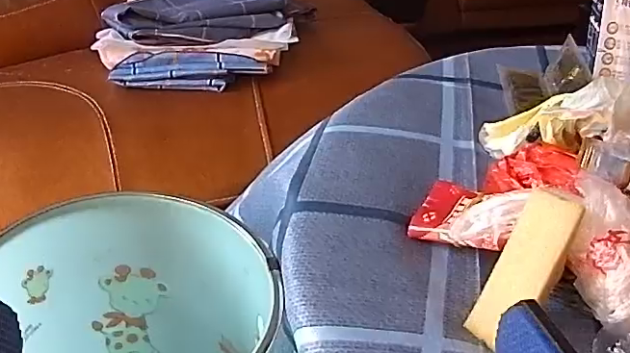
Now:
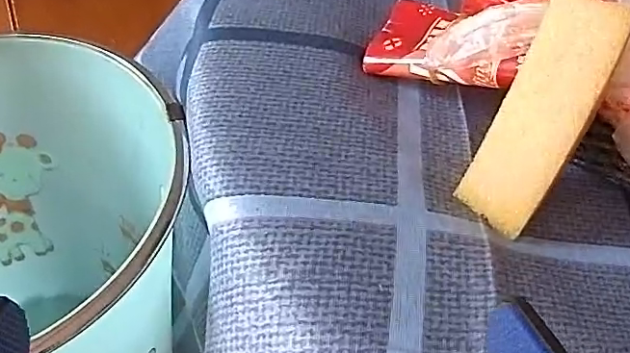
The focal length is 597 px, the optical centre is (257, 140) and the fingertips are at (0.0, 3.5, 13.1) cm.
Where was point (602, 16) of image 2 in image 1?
[558, 210]
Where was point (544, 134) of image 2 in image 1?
[522, 286]
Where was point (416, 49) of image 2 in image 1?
[445, 222]
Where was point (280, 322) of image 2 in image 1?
out of view
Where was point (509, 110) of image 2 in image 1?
[499, 271]
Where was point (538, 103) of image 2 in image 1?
[518, 267]
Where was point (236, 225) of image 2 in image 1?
[317, 345]
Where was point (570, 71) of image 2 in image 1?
[538, 246]
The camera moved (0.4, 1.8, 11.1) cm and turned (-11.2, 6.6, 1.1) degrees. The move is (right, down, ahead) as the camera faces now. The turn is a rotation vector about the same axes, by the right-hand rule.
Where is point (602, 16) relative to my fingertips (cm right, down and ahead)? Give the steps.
In image 1: (558, 210)
Lens distortion: significant, but it mostly cancels in the depth
With the camera's turn undone = (558, 210) rotated by (11.2, -6.6, -1.1) degrees = (475, 87)
Parallax in x = 475 - 602 = -127 px
Pixels from centre = 475 - 257 = 218 px
Depth = (focal length * move right - pixels from centre * move ahead) / parallax = (597 * 0.4 - 218 * 11.1) / (-127) = (238.8 - 2419.8) / (-127) = -2181 / (-127) = 17.2 cm
Right of the camera ~ 11.5 cm
Down from the camera ~ -4.1 cm
From the fingertips = (right, down, depth) - fingertips = (11.5, -4.1, 17.2) - (0.0, 3.5, 13.1) = (11.5, -7.6, 4.1) cm
Between the fingers? no
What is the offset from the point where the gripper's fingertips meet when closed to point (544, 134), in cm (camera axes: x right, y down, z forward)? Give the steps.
In image 1: (522, 286)
Lens distortion: too large to triangulate
Estimated depth ~ 18.3 cm
Right of the camera ~ 9.6 cm
Down from the camera ~ -0.2 cm
From the fingertips = (right, down, depth) - fingertips = (9.6, -0.2, 18.3) - (0.0, 3.5, 13.1) = (9.6, -3.7, 5.2) cm
Between the fingers? no
